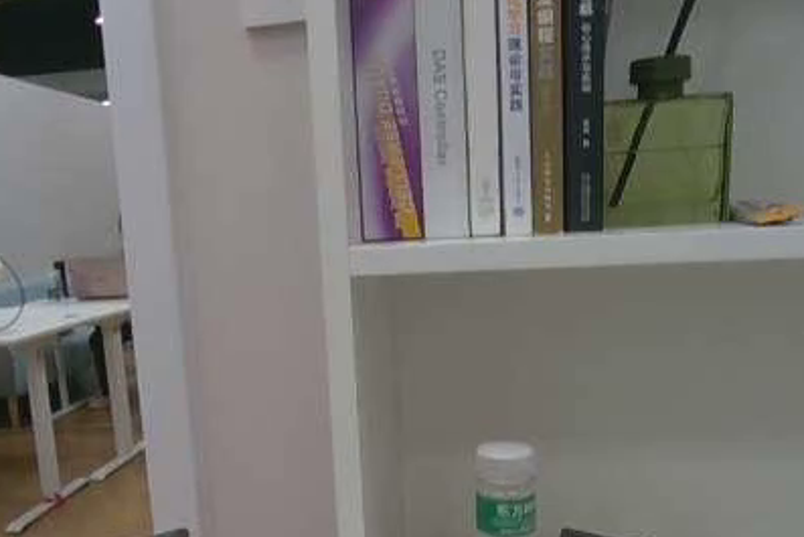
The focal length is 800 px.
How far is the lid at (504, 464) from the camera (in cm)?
52.9
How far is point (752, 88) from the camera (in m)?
0.658
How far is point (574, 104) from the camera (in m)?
0.511
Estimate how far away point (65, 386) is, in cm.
476.4
